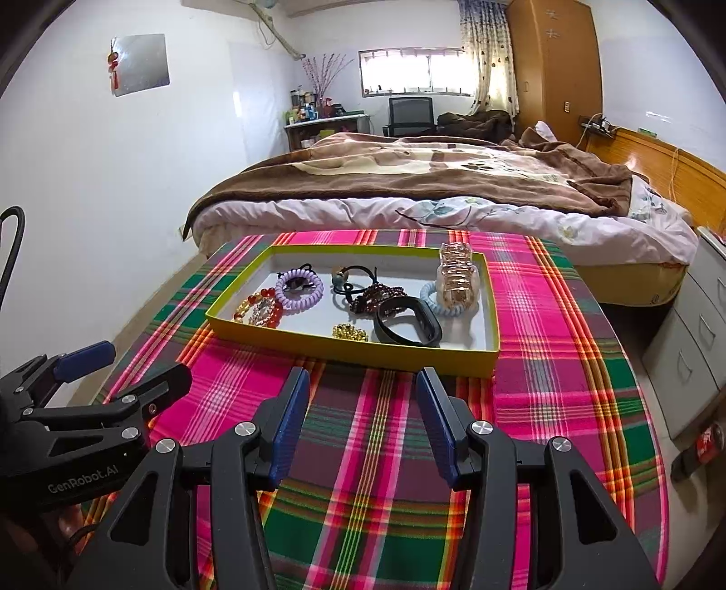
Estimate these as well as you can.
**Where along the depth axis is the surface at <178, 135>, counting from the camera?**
1152 mm

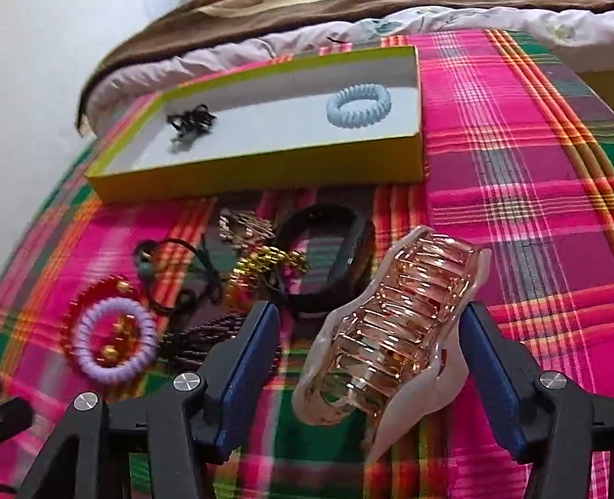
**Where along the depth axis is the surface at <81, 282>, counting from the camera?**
241 mm

